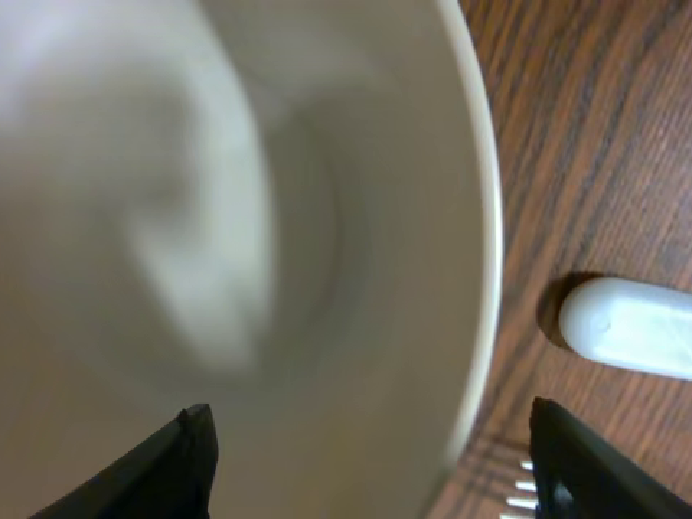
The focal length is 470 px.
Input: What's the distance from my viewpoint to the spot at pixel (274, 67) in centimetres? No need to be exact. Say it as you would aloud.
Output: Thirteen centimetres
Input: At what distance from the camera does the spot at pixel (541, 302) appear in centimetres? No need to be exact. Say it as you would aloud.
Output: Twelve centimetres
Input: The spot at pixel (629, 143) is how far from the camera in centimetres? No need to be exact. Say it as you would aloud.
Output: Eleven centimetres
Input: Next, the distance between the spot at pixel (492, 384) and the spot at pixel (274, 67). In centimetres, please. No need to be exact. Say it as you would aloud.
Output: Eleven centimetres
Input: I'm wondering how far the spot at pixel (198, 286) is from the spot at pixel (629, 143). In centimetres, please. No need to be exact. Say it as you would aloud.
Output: Twelve centimetres
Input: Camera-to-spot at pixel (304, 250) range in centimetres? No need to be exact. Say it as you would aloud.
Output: Thirteen centimetres
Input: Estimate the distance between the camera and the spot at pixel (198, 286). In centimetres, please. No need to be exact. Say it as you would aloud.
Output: Fourteen centimetres
